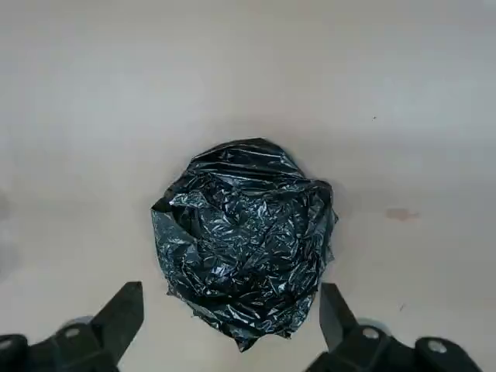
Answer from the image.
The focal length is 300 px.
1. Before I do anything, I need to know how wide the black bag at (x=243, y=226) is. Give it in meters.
0.327 meters
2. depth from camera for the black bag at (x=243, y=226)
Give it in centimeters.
56.5 centimeters
